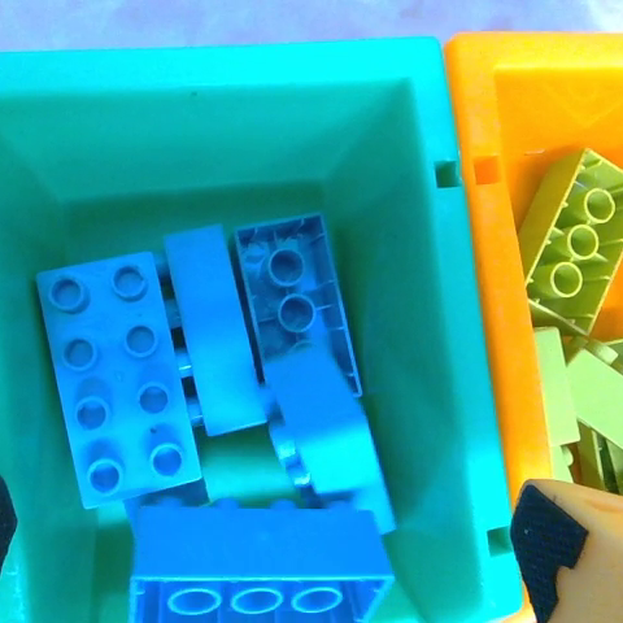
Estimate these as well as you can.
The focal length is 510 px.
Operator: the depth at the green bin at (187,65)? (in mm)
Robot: 116 mm
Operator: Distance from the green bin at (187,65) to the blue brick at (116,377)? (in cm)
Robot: 7.8 cm
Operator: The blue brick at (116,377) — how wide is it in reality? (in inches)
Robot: 1.2 in
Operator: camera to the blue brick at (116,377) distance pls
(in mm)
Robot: 134 mm
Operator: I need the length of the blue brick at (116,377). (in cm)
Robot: 6.2 cm
